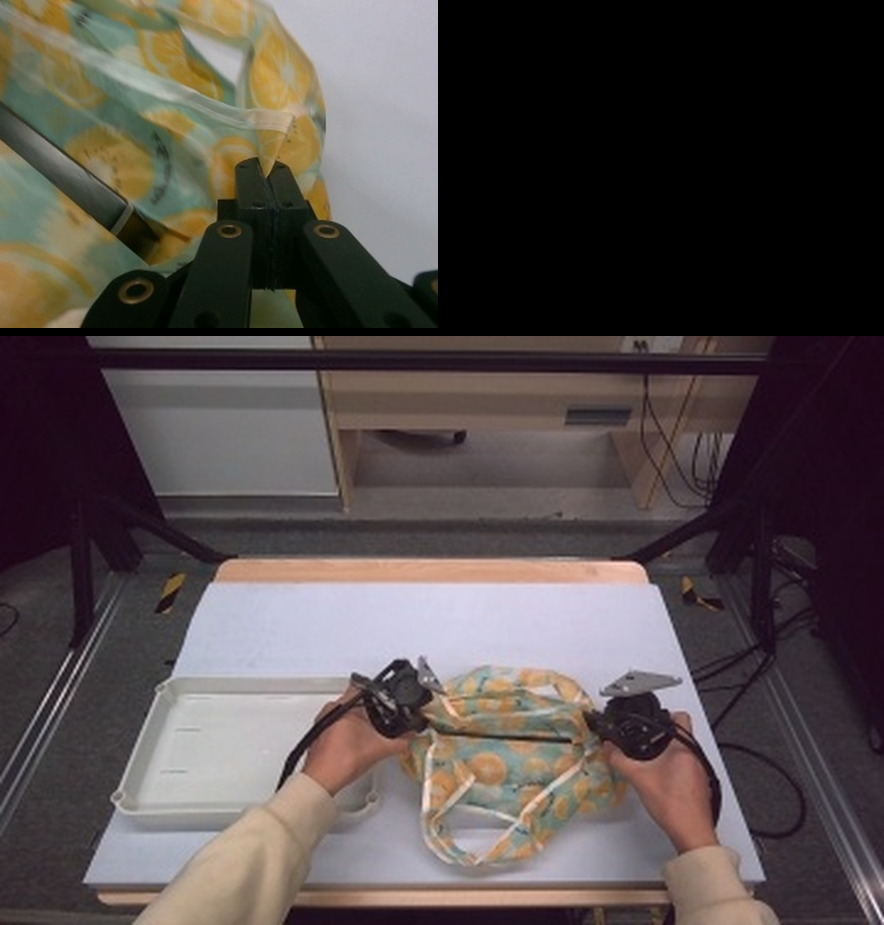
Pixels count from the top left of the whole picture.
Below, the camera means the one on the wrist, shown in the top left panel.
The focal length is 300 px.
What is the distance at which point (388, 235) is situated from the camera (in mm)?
146

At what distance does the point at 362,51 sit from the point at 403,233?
0.400ft

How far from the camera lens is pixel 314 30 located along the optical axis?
7.93 inches

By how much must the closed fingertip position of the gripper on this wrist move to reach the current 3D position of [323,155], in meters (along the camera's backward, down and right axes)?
(-0.052, -0.011, 0.044)

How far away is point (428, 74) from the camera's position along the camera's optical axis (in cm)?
18.9

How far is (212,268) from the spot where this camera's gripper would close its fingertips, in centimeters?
5.8

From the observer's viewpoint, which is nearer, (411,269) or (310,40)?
(411,269)

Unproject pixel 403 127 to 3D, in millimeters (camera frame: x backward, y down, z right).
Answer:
(-171, -22, 110)

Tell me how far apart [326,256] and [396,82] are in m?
0.171

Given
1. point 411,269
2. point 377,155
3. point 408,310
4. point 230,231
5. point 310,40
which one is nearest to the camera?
point 408,310

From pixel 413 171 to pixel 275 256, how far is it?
126 millimetres

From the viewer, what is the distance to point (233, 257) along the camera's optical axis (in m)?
0.061

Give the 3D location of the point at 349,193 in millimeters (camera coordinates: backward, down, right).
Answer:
(-154, 16, 69)

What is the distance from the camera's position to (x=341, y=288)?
51 millimetres

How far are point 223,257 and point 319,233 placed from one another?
2.4 cm

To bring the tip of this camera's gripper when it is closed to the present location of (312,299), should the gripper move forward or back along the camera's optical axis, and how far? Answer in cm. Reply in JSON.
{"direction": "back", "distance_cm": 4.6}

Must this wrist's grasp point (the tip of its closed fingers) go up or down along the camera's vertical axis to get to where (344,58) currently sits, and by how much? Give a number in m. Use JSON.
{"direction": "up", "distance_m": 0.077}

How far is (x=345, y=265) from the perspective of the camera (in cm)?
5.7

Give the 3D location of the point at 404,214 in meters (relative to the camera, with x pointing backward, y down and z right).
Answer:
(-0.150, 0.026, 0.097)

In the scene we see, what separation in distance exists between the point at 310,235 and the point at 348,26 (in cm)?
19.1

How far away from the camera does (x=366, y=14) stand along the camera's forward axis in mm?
211

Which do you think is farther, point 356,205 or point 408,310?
point 356,205

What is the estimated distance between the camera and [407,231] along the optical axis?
0.146 metres

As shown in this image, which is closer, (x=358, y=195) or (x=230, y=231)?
(x=230, y=231)

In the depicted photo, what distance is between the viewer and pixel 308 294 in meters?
0.069

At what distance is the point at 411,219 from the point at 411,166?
0.031m

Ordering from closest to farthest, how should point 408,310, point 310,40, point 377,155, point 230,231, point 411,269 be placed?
point 408,310, point 230,231, point 411,269, point 377,155, point 310,40
